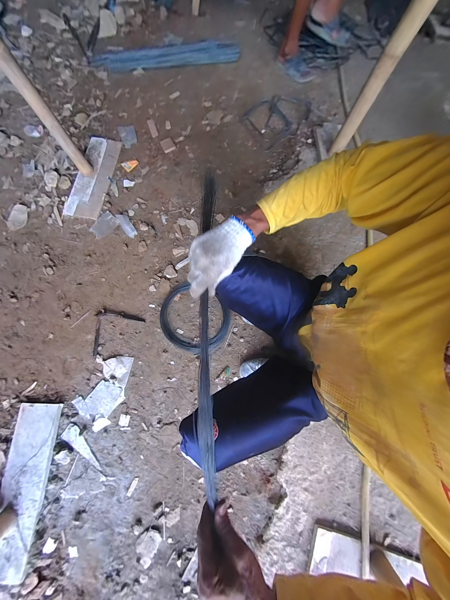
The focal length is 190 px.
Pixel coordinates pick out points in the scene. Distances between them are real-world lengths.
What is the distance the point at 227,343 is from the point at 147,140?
1.269 meters

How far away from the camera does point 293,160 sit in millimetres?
1017

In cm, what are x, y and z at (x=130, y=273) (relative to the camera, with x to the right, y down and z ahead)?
(-46.5, -12.9, 93.3)

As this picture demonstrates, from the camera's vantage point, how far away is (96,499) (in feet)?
2.401

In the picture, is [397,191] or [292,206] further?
[292,206]

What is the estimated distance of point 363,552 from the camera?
25.50 inches

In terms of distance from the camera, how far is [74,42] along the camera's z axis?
4.637 feet

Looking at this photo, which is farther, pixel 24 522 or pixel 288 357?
pixel 24 522

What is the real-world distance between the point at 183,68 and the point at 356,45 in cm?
118.0

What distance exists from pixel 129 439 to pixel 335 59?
2.463 meters

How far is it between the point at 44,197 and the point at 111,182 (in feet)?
1.188

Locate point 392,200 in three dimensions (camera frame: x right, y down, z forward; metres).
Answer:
(0.236, -0.141, 0.267)

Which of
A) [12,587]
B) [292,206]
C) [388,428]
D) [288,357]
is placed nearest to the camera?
[388,428]

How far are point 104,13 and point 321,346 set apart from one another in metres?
2.715

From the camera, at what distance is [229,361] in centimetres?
82.9

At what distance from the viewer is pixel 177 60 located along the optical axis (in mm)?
1293

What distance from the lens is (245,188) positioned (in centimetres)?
100.6

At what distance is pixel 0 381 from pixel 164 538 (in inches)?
36.45

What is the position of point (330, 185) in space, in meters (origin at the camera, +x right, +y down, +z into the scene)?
(0.191, -0.207, 0.342)

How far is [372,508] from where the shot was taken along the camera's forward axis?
2.316 feet

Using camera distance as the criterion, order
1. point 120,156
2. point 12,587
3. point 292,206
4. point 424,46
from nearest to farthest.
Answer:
point 292,206 → point 12,587 → point 120,156 → point 424,46

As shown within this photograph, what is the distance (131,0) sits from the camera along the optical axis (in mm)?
1374

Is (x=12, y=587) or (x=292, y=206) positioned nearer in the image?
(x=292, y=206)
